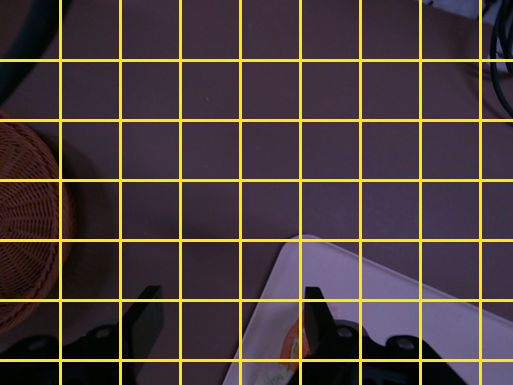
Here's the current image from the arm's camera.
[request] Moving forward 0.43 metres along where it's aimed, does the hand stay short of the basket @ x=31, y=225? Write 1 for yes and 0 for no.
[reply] 0
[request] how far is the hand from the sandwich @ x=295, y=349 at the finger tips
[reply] ~0.189 metres
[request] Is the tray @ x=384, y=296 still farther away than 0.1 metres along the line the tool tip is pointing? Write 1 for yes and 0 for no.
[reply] 1
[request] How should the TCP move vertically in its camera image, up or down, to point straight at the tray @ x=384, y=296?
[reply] down
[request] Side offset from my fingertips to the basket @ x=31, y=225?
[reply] left 0.288 metres
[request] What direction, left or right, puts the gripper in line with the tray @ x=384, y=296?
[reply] right
